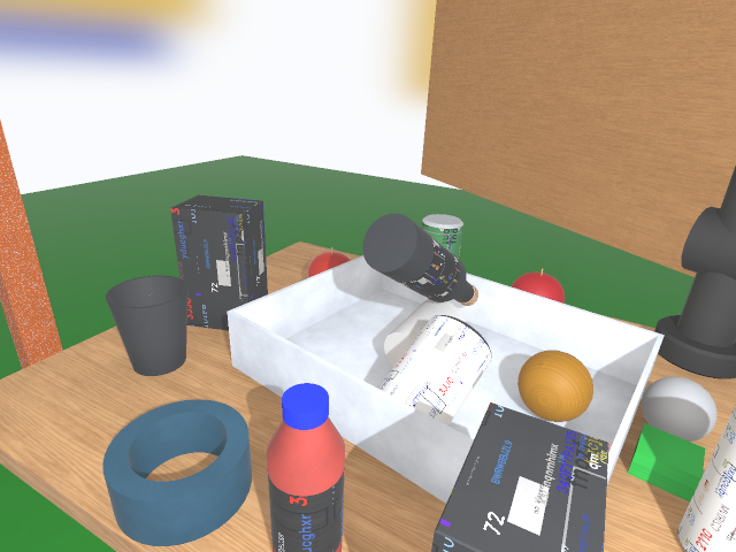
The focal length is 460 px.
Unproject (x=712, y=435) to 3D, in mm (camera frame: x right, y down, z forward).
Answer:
(363, 168, 480)

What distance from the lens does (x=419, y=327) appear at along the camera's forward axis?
1.717 ft

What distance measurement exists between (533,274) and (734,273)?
23.2 centimetres

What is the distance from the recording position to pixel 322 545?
0.316 meters

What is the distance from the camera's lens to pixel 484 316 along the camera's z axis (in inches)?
25.75

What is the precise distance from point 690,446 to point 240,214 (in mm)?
527

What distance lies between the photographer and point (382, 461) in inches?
16.79

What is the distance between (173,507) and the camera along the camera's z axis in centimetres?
32.9

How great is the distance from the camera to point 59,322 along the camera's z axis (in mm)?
2154

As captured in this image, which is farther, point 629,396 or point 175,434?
point 629,396

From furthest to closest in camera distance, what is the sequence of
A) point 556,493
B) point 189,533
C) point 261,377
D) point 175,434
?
point 261,377 → point 175,434 → point 189,533 → point 556,493

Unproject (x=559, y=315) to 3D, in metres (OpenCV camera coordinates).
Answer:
(0.245, 0.051, 0.584)

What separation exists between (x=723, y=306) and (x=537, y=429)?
46.8cm

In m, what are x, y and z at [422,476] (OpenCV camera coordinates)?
(0.048, 0.175, 0.397)

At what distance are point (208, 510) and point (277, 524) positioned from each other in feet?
0.225

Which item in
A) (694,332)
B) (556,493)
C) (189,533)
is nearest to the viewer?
(556,493)

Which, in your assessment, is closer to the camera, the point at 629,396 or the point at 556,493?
the point at 556,493

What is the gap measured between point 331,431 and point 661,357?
525 mm

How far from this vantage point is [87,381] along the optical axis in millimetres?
516

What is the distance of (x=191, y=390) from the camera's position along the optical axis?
0.509 metres

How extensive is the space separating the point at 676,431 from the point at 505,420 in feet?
1.007

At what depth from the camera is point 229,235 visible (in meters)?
0.568

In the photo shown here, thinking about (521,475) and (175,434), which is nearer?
(521,475)
